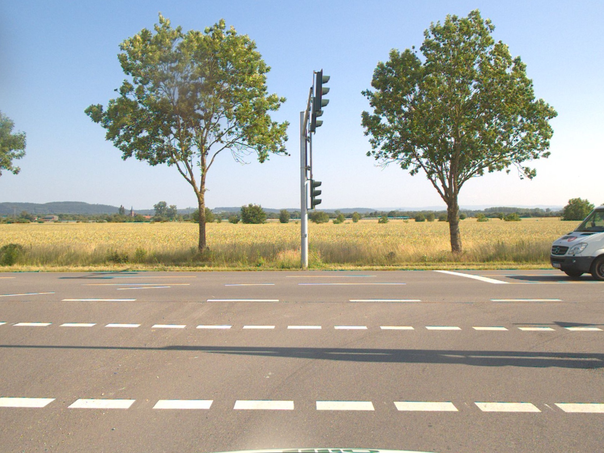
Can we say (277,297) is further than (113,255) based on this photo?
No

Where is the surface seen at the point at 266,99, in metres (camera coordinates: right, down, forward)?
(-1.79, -6.13, 30.84)

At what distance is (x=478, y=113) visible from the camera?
3305 centimetres

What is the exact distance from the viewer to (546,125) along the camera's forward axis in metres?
33.3

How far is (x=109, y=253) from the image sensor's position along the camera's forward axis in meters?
33.0

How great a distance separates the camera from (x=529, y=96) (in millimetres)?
32202

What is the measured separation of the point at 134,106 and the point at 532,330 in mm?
27136

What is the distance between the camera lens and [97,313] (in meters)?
10.5

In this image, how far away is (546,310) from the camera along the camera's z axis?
11.2 meters

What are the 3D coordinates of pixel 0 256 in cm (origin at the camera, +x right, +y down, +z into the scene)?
(-1666, 157, 3359)

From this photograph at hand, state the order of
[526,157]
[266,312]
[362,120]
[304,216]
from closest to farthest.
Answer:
[266,312] < [304,216] < [526,157] < [362,120]

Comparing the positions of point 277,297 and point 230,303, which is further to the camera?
point 277,297

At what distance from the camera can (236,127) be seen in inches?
1250

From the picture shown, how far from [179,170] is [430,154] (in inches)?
542

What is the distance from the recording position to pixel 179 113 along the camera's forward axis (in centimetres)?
3544

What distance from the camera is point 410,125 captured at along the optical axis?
32.2 meters

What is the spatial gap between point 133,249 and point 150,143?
666cm

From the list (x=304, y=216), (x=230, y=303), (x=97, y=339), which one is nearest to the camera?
(x=97, y=339)

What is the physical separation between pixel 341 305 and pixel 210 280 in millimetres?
7181

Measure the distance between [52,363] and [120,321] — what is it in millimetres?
2924

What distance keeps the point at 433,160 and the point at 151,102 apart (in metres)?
15.5

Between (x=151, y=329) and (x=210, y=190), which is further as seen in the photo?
(x=210, y=190)

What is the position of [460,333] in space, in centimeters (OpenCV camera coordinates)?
(224, 145, 864)
